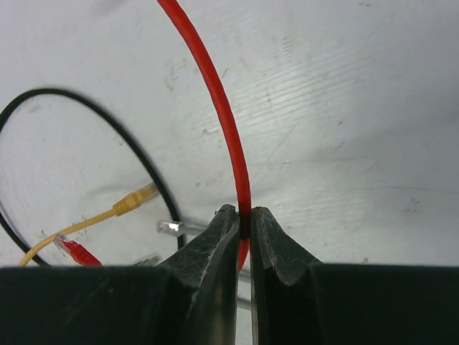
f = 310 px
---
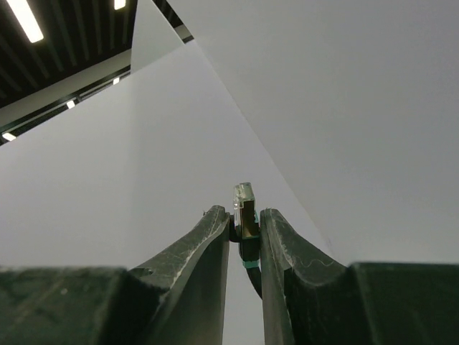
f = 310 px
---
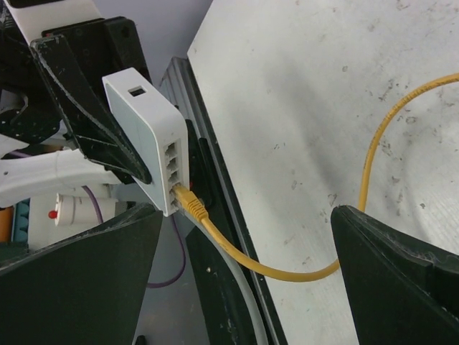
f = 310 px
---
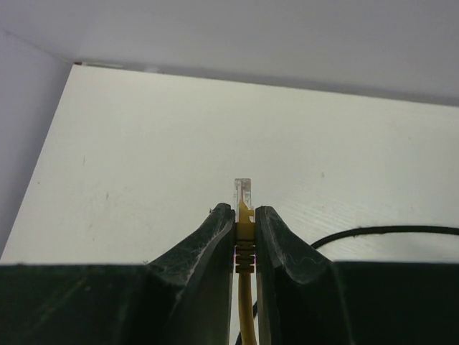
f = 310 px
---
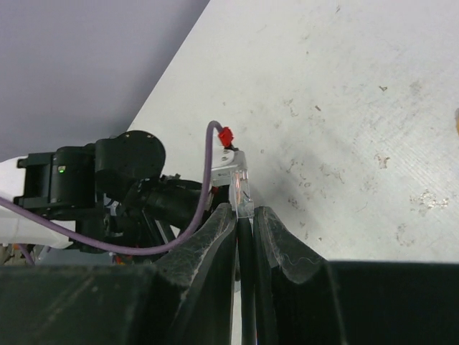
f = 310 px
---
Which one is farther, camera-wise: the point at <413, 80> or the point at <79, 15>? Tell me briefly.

I think the point at <79, 15>.

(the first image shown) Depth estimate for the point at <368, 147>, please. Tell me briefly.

The camera is 209 millimetres from the point at <368, 147>.

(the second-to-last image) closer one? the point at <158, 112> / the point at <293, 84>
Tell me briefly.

The point at <293, 84>, by the look of it.

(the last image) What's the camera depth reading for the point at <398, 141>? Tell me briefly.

362 millimetres from the camera.

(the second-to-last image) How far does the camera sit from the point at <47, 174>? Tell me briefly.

That's 689 millimetres.

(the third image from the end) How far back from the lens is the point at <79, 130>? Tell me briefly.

263 millimetres from the camera.

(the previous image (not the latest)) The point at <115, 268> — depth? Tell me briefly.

Around 34 millimetres.

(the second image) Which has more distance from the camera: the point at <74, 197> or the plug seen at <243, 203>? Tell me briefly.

The farther one is the point at <74, 197>.

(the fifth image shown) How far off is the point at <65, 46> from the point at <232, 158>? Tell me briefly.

About 488 millimetres.

